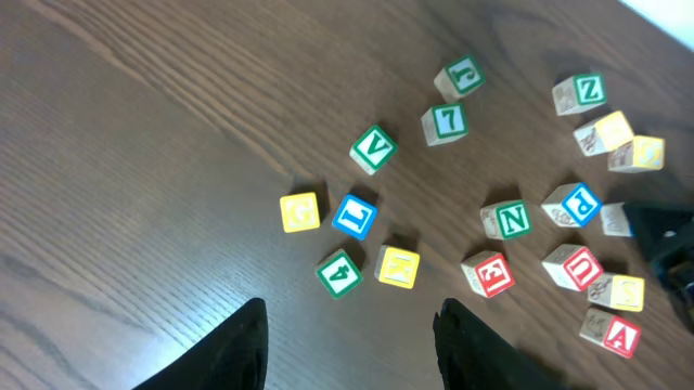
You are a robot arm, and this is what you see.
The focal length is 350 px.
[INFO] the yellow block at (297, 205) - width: 30 millimetres
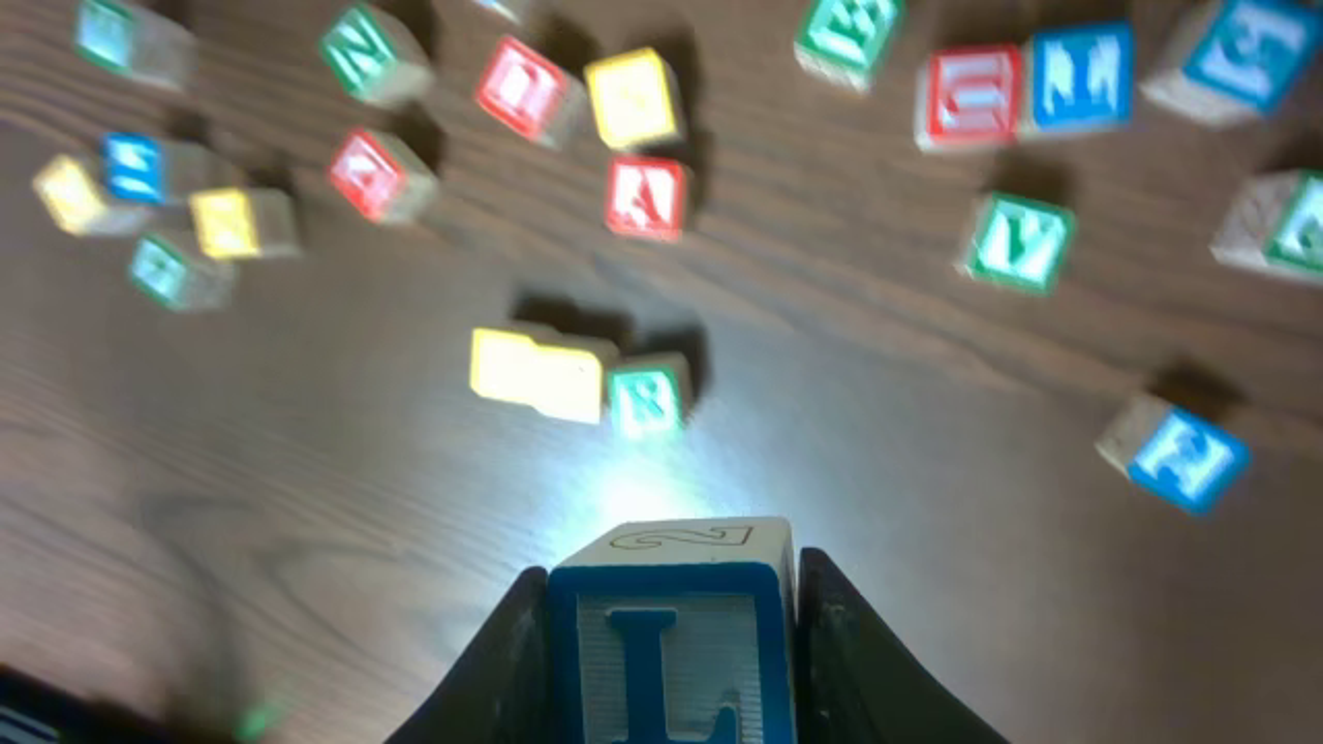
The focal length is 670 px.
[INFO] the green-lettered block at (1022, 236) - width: 32 millimetres
